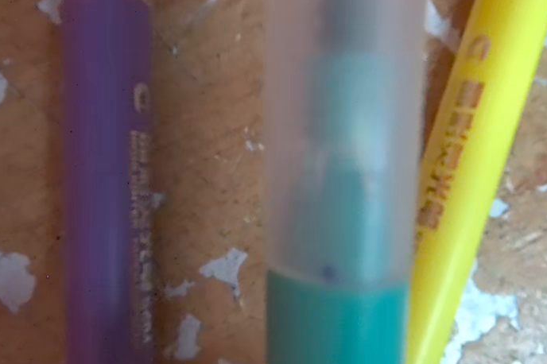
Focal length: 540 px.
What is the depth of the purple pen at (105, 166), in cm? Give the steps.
True span ≈ 1.4 cm
Edge pixels: (65, 167), (149, 166)
Span in pixels = √((149 − 65)² + (167 − 166)²) = 84 px
Distance from the camera = focal length × true span / span in pixels = 540 × 1.4 / 84 = 9.0 cm
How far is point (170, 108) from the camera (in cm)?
10.7
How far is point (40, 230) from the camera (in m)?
0.10
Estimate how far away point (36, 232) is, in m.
0.10
